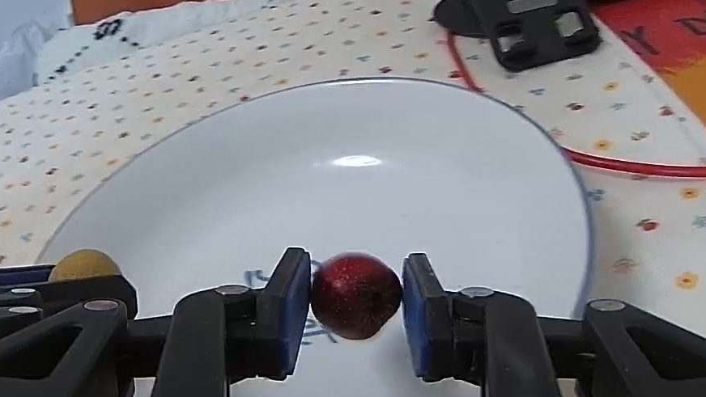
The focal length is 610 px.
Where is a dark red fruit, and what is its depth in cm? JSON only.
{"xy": [356, 292], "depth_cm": 12.3}
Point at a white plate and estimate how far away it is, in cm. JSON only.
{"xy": [388, 167], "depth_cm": 25.5}
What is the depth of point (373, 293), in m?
0.124
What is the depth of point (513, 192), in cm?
20.9
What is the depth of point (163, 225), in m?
0.255
